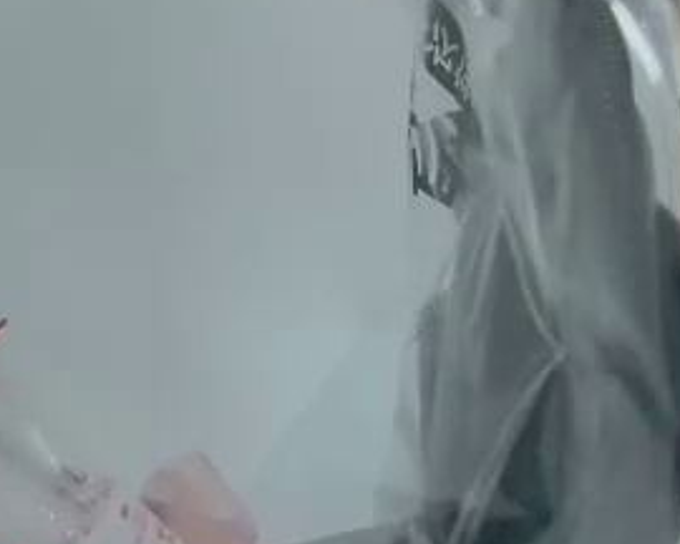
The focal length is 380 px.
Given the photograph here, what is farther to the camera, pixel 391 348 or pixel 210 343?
pixel 391 348

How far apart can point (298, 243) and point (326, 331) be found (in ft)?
0.455

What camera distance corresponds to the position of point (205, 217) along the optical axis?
0.472 m

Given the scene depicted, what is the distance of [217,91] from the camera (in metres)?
0.519

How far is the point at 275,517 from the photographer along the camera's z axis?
361 millimetres

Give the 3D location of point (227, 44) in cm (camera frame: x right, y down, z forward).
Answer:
(-17.4, -31.2, 54.2)

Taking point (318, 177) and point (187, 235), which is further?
point (318, 177)

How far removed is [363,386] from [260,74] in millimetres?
482

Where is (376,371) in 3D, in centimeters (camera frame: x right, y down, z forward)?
(4.7, 14.0, 53.9)

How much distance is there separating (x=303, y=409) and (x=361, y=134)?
1.912ft

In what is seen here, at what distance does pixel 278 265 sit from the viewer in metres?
0.560

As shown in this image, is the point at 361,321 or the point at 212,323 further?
the point at 361,321

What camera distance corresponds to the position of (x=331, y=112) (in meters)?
0.755

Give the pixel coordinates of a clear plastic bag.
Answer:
[565, 313]

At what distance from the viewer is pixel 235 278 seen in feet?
1.617

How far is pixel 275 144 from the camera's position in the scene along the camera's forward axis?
0.605 metres

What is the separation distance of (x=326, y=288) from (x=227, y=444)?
0.293m

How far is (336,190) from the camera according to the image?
72.1cm
